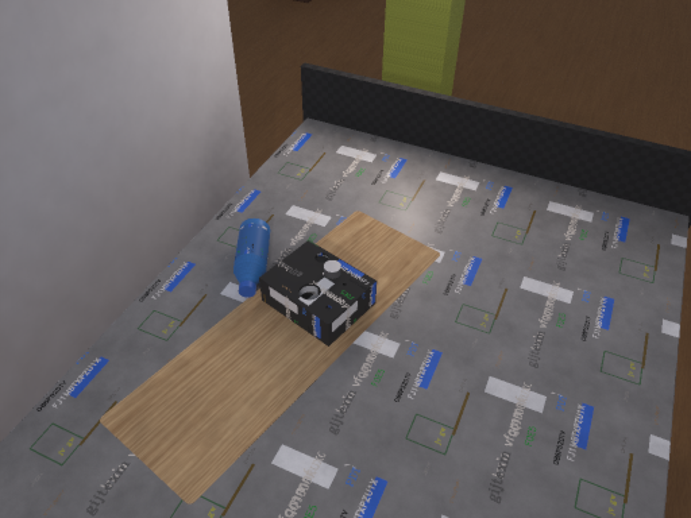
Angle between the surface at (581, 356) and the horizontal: 0 deg
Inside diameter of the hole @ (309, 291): 3.7 cm
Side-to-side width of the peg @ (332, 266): 2.9 cm
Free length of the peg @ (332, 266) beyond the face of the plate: 1.6 cm
